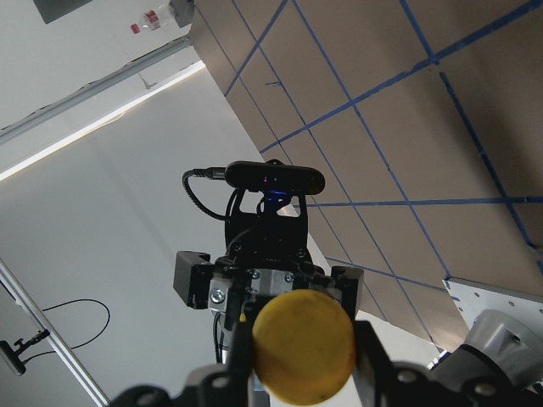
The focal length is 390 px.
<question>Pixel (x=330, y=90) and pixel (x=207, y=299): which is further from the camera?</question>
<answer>Pixel (x=330, y=90)</answer>
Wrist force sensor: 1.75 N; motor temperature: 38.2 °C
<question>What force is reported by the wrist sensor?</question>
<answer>1.75 N</answer>
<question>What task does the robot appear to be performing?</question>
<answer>The robot appears to be holding or handling a round yellow object with its gripper.</answer>
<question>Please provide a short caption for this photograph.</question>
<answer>Robot gripper with round yellow object</answer>
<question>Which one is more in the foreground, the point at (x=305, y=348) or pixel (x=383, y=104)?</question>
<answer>The point at (x=305, y=348)</answer>
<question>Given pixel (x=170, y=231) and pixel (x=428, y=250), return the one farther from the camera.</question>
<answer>Pixel (x=170, y=231)</answer>
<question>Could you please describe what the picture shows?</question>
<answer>A round yellow-orange object appears at a black robotic gripper in the foreground, with a camera-equipped robot arm, a white surface, and a brown panel marked with a grid of blue lines behind it.</answer>
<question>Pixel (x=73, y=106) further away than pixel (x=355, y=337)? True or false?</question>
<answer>True</answer>
